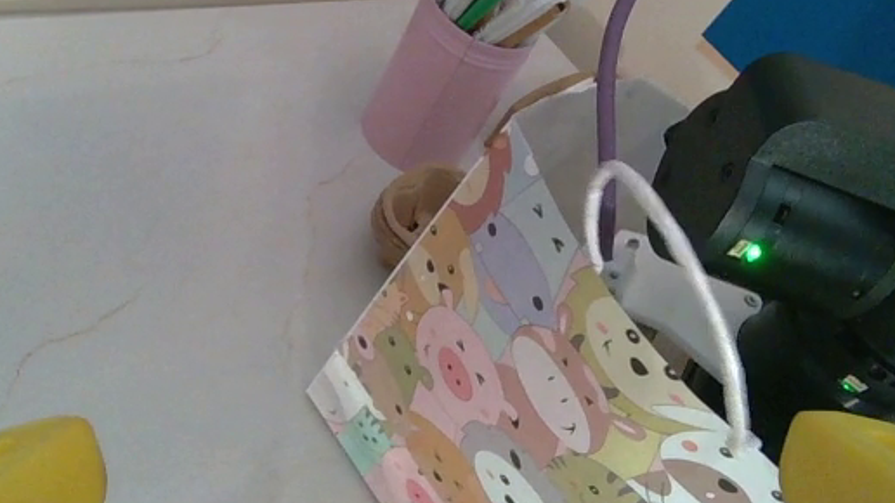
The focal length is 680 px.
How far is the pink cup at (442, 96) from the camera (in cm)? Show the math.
Actual size ≈ 9.8 cm
Edge pixels: (387, 66), (486, 120)
Size in pixels = √((486 - 387)² + (120 - 66)²) = 113 px
Depth = focal length · actual size / size in pixels = 680 · 9.8 / 113 = 59.0 cm
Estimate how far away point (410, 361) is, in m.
0.348
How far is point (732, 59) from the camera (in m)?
0.795
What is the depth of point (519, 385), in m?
0.295
